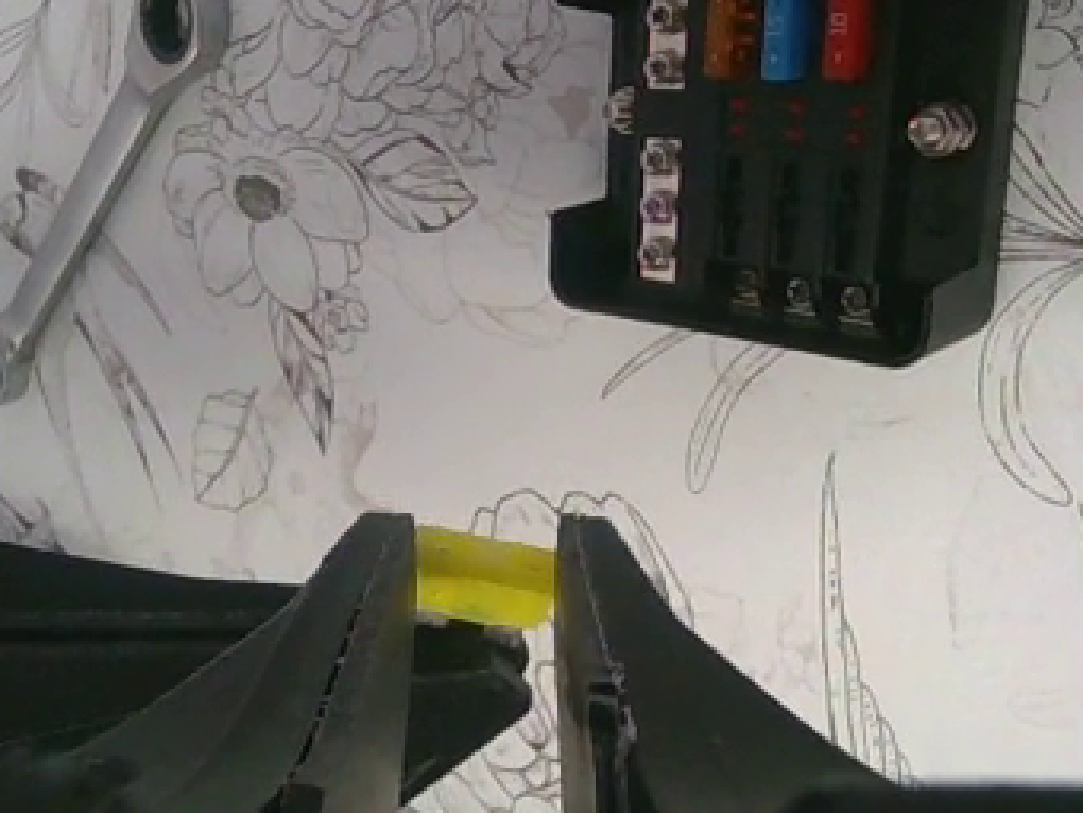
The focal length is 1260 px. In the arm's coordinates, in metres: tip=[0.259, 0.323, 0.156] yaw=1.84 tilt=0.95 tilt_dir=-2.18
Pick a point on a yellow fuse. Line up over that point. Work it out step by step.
Yellow fuse: pixel (492, 581)
Where the gripper would land: (468, 541)
Offset right in the picture ≈ 0.003 m
Offset up in the picture ≈ -0.004 m
Picture right, in the arm's axes = (cos(yaw), sin(yaw)) = (cos(1.84), sin(1.84)) = (-0.266, 0.964)
Picture up, in the arm's axes = (-sin(yaw), cos(yaw)) = (-0.964, -0.266)
Move = offset right × picture right + offset up × picture up = 0.003 × (-0.266, 0.964) + (-0.004) × (-0.964, -0.266) = (0.003, 0.004) m
Goal = tip + move = (0.259, 0.323) + (0.003, 0.004) = (0.262, 0.327) m
Length of the move = √(0.003² + 0.004²) = 0.005 m
Lined up to begin with (within 0.02 m)? 0.005 < 0.02, so yes
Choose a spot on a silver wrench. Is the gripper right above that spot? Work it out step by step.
Silver wrench: pixel (179, 20)
Where the gripper would land: (468, 541)
Offset right in the picture ≈ -0.258 m
Offset up in the picture ≈ 0.086 m
Picture right, in the arm's axes = (cos(yaw), sin(yaw)) = (cos(1.84), sin(1.84)) = (-0.266, 0.964)
Picture up, in the arm's axes = (-sin(yaw), cos(yaw)) = (-0.964, -0.266)
Move = offset right × picture right + offset up × picture up = -0.258 × (-0.266, 0.964) + 0.086 × (-0.964, -0.266) = (-0.014, -0.272) m
Goal = tip + move = (0.259, 0.323) + (-0.014, -0.272) = (0.245, 0.051) m
Length of the move = √((-0.014)² + (-0.272)²) = 0.272 m
Lined up (within 0.02 m)? 0.272 ≥ 0.02, so no
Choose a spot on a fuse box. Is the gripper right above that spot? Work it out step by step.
Fuse box: pixel (817, 52)
Where the gripper would land: (468, 541)
Offset right in the picture ≈ -0.019 m (measured in the arm's xy plane; from this camera angle, the point appears right of the landing spot)
Offset up in the picture ≈ 0.063 m
Picture right, in the arm's axes = (cos(yaw), sin(yaw)) = (cos(1.84), sin(1.84)) = (-0.266, 0.964)
Picture up, in the arm's axes = (-sin(yaw), cos(yaw)) = (-0.964, -0.266)
Move = offset right × picture right + offset up × picture up = -0.019 × (-0.266, 0.964) + 0.063 × (-0.964, -0.266) = (-0.056, -0.035) m
Goal = tip + move = (0.259, 0.323) + (-0.056, -0.035) = (0.203, 0.288) m
Length of the move = √((-0.056)² + (-0.035)²) = 0.066 m
Lined up (within 0.02 m)? 0.066 ≥ 0.02, so no
